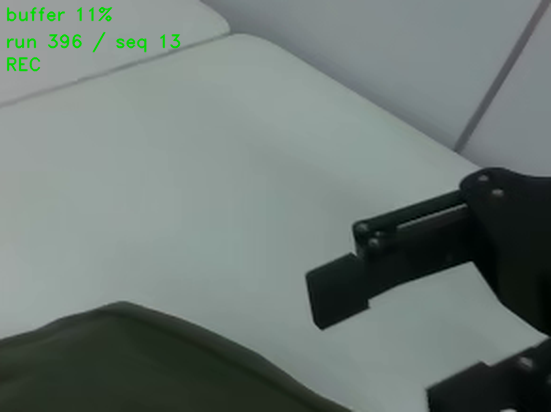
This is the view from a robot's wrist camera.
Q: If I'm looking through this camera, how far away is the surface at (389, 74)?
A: 827 millimeters
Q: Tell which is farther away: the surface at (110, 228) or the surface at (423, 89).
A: the surface at (423, 89)
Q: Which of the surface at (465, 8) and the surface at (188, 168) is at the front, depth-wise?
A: the surface at (188, 168)
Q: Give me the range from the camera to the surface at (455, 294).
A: 629 millimeters
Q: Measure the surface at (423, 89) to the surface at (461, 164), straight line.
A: 62 millimeters
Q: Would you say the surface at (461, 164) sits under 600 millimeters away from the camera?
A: no
